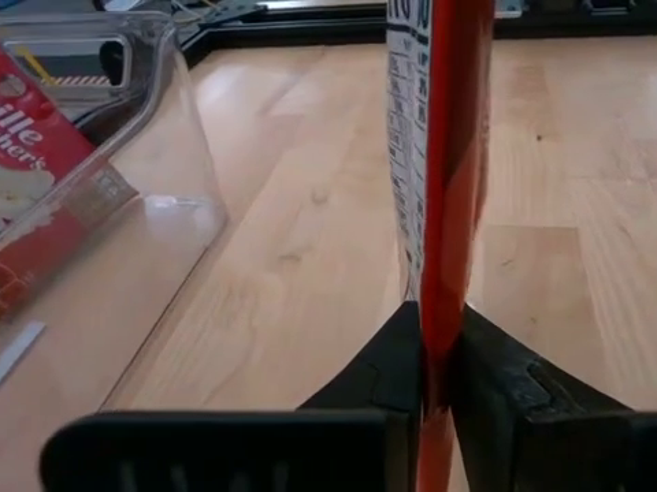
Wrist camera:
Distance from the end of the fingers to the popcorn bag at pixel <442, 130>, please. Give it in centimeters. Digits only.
6.0
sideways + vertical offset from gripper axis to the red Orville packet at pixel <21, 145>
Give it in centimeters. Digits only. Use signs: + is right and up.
(-20.0, 3.0)
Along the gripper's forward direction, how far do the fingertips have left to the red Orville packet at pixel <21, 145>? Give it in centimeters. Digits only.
13.0
